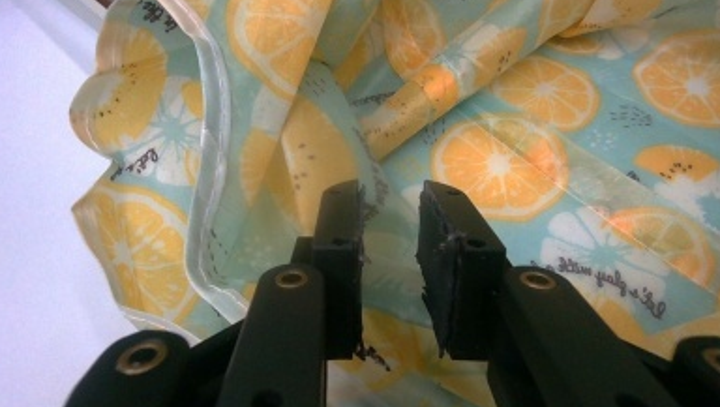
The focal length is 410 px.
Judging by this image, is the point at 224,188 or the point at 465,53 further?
the point at 465,53

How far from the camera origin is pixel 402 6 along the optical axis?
190 mm

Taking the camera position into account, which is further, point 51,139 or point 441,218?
point 51,139

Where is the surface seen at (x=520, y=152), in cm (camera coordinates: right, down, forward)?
(6.5, -2.1, 16.6)

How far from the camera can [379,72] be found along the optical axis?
0.183 meters

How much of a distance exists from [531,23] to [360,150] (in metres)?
0.104

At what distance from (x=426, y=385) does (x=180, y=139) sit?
11.0 centimetres

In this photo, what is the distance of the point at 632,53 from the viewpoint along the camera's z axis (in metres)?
0.190

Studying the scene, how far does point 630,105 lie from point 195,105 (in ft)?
0.583

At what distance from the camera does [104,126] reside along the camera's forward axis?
0.123m

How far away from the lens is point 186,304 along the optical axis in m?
0.121

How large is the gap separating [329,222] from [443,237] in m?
0.024

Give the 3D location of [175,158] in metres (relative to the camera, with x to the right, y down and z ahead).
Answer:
(-0.062, -0.015, 0.134)

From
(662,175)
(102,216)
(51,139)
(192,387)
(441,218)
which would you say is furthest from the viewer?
(51,139)

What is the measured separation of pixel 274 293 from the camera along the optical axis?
6.9cm

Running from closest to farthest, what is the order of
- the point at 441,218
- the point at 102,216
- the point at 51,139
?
the point at 441,218
the point at 102,216
the point at 51,139

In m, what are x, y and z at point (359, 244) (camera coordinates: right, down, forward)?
(0.000, 0.008, 0.081)

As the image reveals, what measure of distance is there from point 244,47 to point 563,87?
0.458ft

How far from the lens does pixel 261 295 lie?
6.9 centimetres

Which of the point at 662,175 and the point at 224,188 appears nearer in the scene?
the point at 224,188

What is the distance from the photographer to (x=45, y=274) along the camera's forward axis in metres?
0.160

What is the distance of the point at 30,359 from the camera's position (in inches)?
5.61

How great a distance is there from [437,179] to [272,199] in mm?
68
